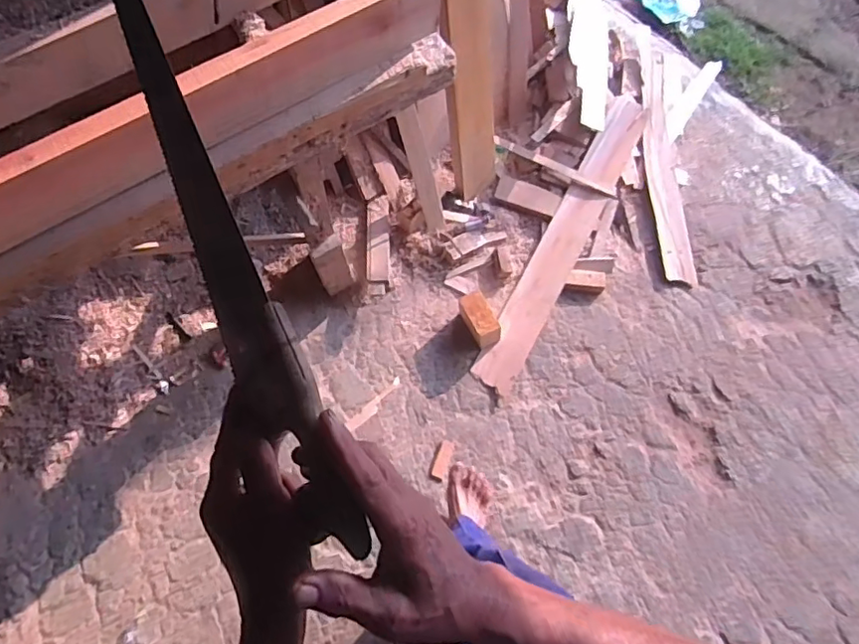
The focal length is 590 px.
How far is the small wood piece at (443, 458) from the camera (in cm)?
139.3
